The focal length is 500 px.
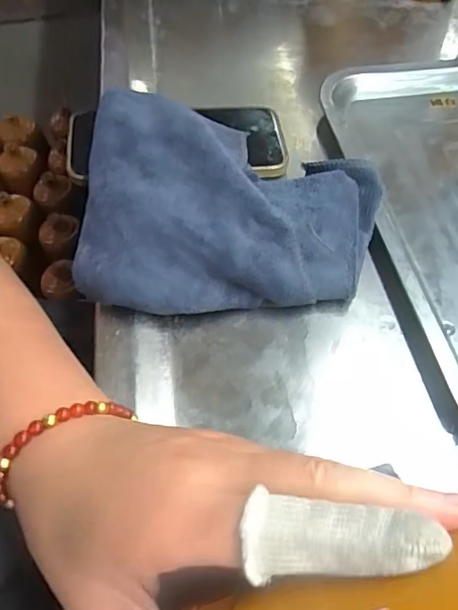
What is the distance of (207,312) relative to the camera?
0.33 m

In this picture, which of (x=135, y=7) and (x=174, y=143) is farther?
(x=135, y=7)

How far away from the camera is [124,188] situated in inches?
13.22

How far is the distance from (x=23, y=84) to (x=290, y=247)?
180.7 cm

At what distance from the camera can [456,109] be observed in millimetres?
446

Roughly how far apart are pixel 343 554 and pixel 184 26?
1.768ft

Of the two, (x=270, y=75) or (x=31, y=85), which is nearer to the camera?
(x=270, y=75)

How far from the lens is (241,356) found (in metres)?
0.32

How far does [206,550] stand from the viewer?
15.6cm

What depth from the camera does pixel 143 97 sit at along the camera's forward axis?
38.4cm

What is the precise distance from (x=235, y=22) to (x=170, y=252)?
1.097ft

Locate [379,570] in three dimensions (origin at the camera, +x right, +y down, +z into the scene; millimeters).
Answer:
(43, 76, 134)

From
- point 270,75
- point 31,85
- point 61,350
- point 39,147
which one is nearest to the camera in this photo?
point 61,350

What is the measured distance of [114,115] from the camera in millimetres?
371

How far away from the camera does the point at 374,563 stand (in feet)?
0.44

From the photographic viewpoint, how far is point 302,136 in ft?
1.41

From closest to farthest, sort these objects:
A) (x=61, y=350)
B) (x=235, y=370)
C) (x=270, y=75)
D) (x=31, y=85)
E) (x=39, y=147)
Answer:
(x=61, y=350), (x=235, y=370), (x=270, y=75), (x=39, y=147), (x=31, y=85)

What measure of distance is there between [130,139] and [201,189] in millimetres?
67

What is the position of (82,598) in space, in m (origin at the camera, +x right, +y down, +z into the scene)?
(-0.049, 0.102, 0.180)

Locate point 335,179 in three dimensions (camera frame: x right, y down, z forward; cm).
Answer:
(7.3, -8.4, 33.8)

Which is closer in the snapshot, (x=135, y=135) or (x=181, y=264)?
(x=181, y=264)

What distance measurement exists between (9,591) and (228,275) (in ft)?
0.64

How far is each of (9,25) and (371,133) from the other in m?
1.80
